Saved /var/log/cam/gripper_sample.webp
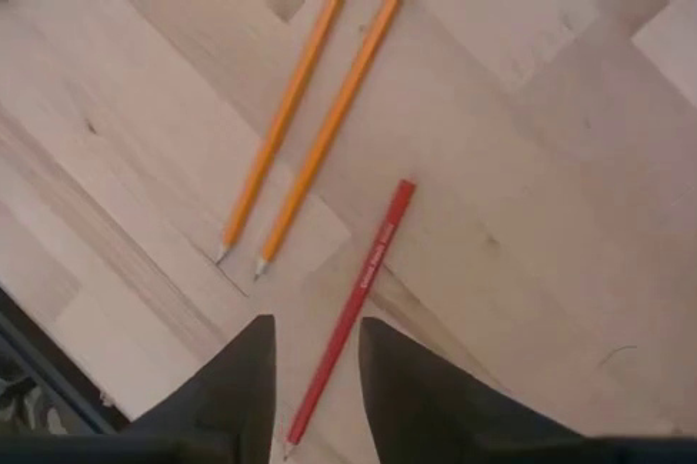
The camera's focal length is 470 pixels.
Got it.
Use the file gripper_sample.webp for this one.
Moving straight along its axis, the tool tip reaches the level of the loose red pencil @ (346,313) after 12.0 cm.
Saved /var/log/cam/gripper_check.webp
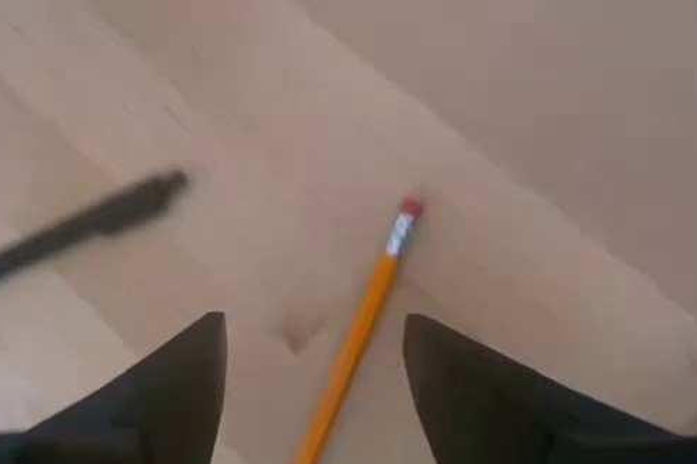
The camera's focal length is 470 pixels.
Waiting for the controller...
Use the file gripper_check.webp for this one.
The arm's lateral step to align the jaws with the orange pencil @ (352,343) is 1.3 cm to the right.
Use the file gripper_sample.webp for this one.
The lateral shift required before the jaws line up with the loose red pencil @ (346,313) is 2.2 cm to the right.
